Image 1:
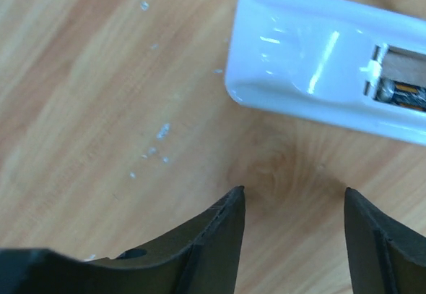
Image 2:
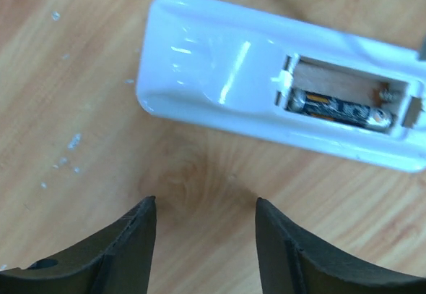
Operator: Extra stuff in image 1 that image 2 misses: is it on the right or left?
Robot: left
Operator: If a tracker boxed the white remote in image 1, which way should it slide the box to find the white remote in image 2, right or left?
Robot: left
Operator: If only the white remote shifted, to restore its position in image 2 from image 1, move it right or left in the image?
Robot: left
